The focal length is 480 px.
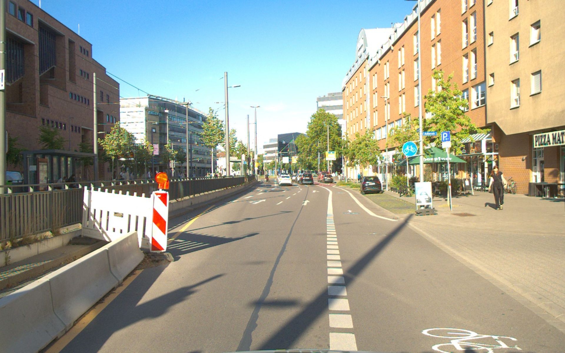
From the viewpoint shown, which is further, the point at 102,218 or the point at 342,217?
the point at 342,217

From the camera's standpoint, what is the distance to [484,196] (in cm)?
2970

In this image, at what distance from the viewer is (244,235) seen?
12503 millimetres

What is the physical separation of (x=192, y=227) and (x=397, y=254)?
22.7ft

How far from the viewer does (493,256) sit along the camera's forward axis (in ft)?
30.1

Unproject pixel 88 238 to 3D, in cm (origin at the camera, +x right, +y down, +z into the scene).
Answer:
(-404, 126, 968)

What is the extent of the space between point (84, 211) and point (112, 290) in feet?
13.6

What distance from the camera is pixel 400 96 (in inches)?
2372

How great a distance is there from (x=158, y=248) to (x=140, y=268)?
893 millimetres

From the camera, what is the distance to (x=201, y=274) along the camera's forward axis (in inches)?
292

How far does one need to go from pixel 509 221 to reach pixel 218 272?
11178 mm

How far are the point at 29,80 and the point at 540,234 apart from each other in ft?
196

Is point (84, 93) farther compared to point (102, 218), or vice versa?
point (84, 93)

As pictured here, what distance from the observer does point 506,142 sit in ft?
111

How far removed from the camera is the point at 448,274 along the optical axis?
7676 mm

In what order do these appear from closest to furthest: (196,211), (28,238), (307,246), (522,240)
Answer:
(28,238)
(307,246)
(522,240)
(196,211)

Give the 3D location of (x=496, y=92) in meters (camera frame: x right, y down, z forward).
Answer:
(14.37, -5.27, 32.53)

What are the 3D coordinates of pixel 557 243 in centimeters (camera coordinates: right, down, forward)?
(599, 148, 1053)

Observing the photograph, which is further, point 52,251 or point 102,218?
point 102,218

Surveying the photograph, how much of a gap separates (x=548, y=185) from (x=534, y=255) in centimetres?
2113

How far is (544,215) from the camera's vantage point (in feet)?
53.6

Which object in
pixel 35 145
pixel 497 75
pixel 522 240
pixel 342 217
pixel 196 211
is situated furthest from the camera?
pixel 35 145

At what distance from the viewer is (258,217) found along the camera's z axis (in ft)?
59.6
